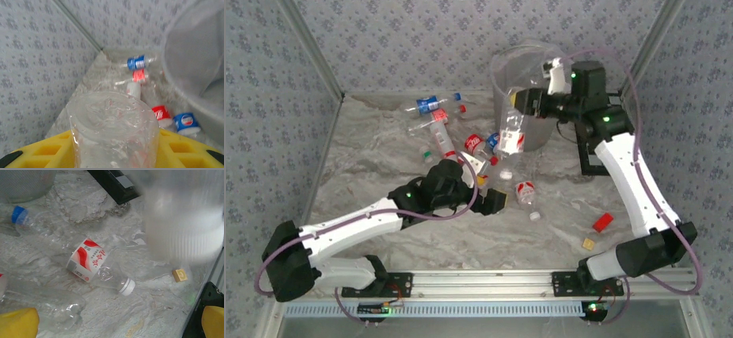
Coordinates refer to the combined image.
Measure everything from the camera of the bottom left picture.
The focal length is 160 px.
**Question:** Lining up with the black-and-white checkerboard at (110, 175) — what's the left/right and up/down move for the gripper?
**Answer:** Left 2.3cm, up 7.6cm.

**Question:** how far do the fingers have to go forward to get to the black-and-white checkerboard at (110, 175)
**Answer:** 41.6cm.

